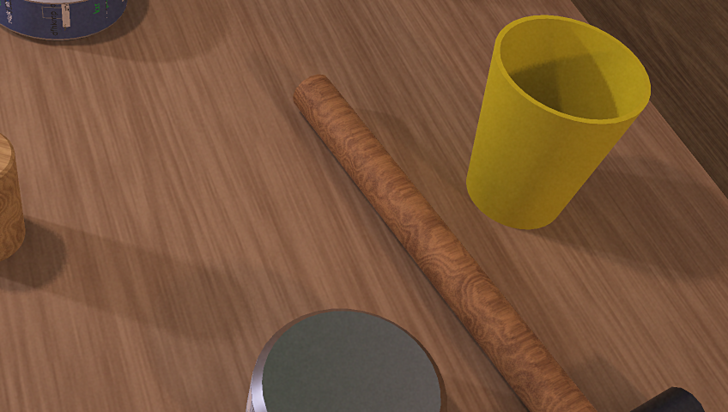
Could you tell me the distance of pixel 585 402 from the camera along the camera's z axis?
1.363 feet

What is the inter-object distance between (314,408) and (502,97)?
0.181m

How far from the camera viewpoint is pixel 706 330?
1.608ft

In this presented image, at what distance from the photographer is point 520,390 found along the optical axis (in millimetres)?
425

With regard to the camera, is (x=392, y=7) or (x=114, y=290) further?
(x=392, y=7)

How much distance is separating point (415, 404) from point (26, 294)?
0.188 meters

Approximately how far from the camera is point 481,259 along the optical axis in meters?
0.492

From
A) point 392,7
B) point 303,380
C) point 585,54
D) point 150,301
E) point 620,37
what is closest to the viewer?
point 303,380

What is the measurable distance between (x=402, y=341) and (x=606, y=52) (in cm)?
19.9

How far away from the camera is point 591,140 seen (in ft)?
1.463

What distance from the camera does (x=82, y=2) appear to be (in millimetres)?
522

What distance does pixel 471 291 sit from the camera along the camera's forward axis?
0.446m

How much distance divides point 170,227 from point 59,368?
0.094 meters

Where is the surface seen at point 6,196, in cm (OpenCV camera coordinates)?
(-16.0, -0.4, 40.7)

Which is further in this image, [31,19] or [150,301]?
[31,19]

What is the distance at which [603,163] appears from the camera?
56.2 cm

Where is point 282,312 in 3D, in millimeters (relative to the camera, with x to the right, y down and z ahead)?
(-40, 52, 445)
